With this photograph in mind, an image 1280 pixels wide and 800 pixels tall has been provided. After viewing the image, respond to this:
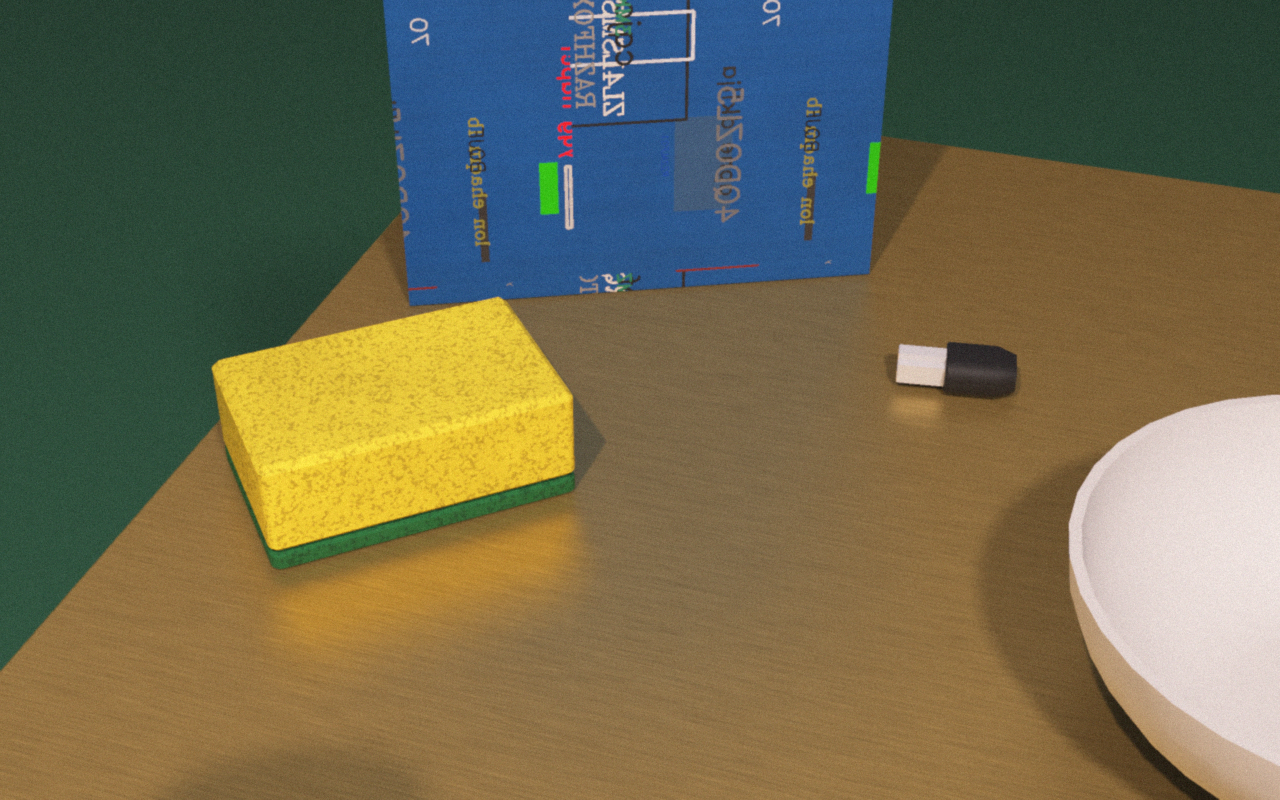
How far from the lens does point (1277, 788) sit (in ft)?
1.24

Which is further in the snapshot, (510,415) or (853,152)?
(853,152)

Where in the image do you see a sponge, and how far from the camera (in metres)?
(394,430), 0.493 metres

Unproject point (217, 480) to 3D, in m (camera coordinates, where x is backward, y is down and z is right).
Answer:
(-0.533, 0.024, -0.125)

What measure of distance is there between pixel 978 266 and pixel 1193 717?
0.891ft

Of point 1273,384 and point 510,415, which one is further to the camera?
point 1273,384

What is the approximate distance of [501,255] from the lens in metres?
0.60

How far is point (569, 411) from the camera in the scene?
510 millimetres

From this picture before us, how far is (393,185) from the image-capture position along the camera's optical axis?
6.611 ft

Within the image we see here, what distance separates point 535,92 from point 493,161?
0.090 feet

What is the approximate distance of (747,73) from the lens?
22.68 inches

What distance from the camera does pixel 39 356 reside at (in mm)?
1737

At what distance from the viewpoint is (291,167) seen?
204.9 centimetres

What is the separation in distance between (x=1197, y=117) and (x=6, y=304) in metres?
1.37

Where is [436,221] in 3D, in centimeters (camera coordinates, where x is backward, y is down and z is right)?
(-59.2, -5.9, -6.7)

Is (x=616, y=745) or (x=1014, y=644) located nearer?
(x=616, y=745)

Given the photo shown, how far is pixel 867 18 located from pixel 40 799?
1.099 feet

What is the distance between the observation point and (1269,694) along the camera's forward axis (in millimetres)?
455
